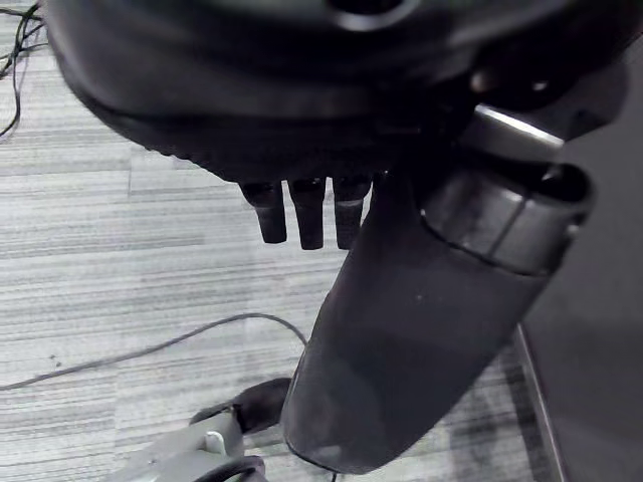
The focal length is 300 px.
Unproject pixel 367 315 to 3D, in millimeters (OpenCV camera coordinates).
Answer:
(7, 14, 72)

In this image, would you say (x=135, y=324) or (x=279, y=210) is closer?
(x=279, y=210)

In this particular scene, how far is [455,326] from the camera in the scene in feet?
0.21

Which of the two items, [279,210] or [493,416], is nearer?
[279,210]

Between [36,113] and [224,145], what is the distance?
2.836 ft

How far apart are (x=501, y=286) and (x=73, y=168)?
80.0 centimetres

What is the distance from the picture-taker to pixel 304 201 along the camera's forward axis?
139 millimetres

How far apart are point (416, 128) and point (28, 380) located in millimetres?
740

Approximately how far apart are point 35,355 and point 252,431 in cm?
39.6

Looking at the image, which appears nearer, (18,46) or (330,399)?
(330,399)

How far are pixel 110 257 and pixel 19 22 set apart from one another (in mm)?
622

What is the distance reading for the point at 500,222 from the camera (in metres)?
0.05

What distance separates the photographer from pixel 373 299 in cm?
6.9

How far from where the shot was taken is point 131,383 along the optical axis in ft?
1.75

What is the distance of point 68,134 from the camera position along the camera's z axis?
0.63 m

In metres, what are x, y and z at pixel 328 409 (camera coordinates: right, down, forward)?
(-0.002, 0.047, 0.094)

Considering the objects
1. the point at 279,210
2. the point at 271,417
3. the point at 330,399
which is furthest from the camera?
the point at 271,417

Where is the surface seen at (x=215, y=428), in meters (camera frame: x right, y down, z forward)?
(-0.156, 0.227, 0.404)

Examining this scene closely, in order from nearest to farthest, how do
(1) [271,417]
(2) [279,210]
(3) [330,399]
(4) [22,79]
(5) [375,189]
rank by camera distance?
(5) [375,189], (3) [330,399], (2) [279,210], (1) [271,417], (4) [22,79]

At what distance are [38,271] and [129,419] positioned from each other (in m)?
0.31

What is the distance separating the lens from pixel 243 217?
2.073ft

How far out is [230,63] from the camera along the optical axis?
0.04 m

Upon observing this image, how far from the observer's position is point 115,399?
527mm
